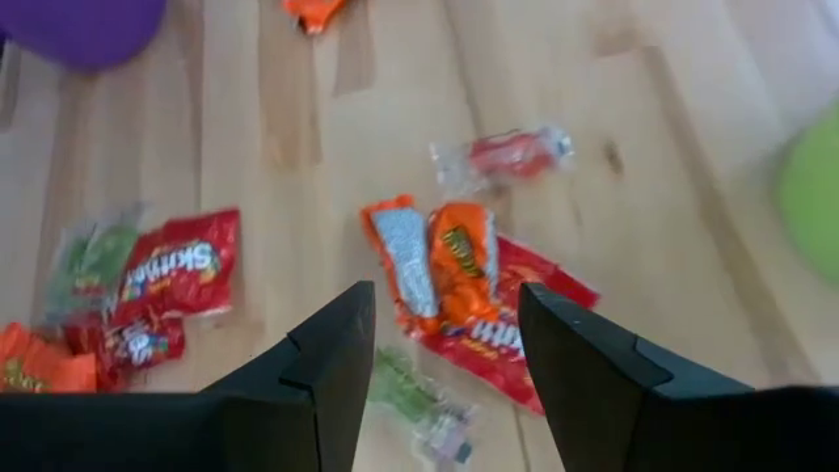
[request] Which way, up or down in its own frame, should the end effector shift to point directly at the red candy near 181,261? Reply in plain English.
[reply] In gripper coordinates, the vertical direction toward the red candy near 181,261 is down.
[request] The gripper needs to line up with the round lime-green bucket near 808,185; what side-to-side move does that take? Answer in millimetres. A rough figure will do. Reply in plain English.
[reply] The arm's lateral step to align the jaws with the round lime-green bucket near 808,185 is 170 mm to the right.
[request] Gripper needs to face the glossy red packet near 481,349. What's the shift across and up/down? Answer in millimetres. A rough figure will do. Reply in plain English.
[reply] Lining up the fingers on the glossy red packet near 481,349 means moving them 22 mm to the right and 77 mm down.
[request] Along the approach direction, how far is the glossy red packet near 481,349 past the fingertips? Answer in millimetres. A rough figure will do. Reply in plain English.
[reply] The forward distance from the fingertips along the gripper's axis to the glossy red packet near 481,349 is 88 mm.
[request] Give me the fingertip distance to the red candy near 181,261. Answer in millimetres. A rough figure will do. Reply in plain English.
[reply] Distance from the claw tips to the red candy near 181,261 is estimated at 210 mm.
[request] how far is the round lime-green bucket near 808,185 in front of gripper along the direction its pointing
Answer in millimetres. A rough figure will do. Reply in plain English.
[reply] Projected onto the approach axis, the distance from the fingertips to the round lime-green bucket near 808,185 comes to 95 mm.
